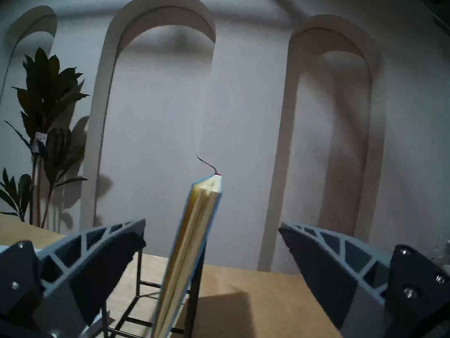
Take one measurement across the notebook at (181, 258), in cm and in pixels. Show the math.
True size ~ 2.8 cm
Opposite edges: (170, 255), (196, 263)
Size in the image = sqrt((196 - 170)**2 + (263 - 255)**2) = 27 px
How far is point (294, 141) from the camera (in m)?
1.469
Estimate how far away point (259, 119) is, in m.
1.276
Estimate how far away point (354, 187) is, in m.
1.460
